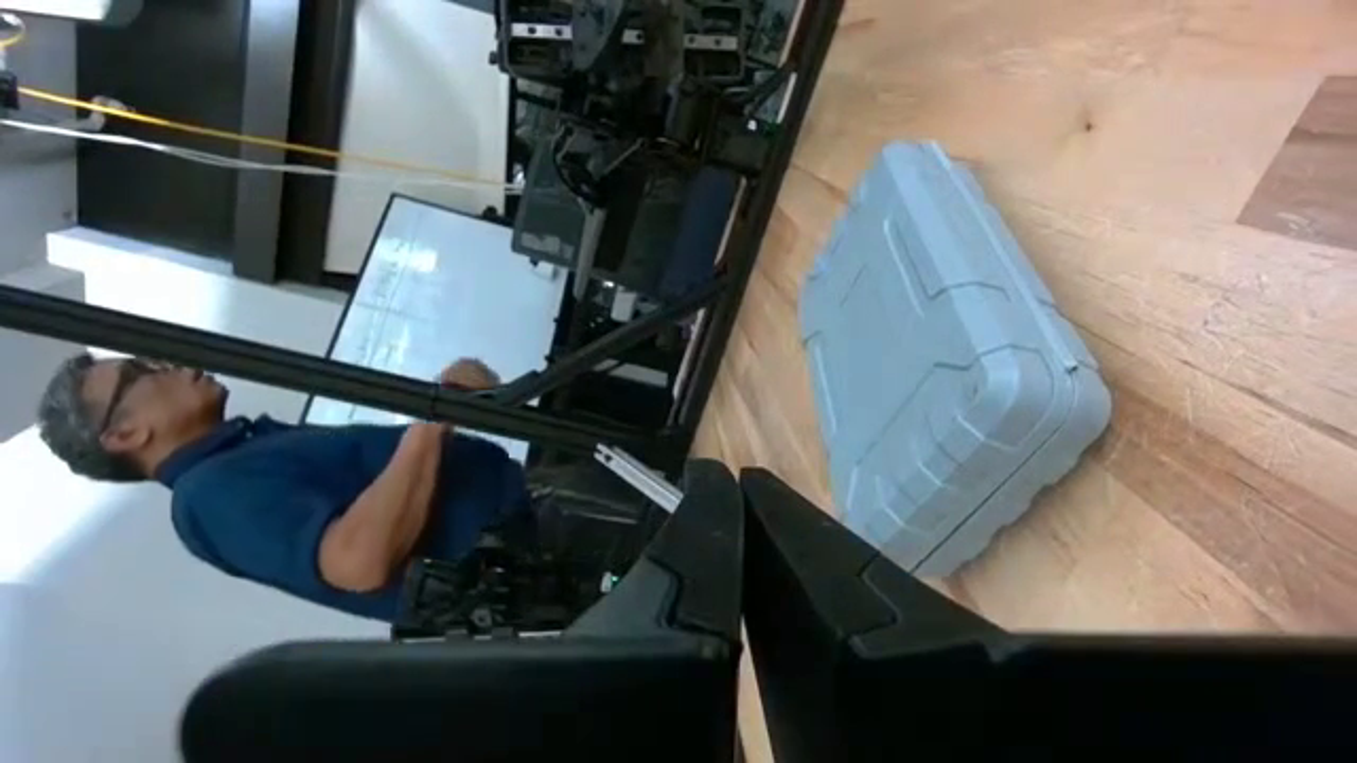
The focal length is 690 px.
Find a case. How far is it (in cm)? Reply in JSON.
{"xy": [963, 401], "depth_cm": 24.4}
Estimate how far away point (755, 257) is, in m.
0.74
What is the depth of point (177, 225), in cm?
314.5
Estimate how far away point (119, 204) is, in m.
3.09
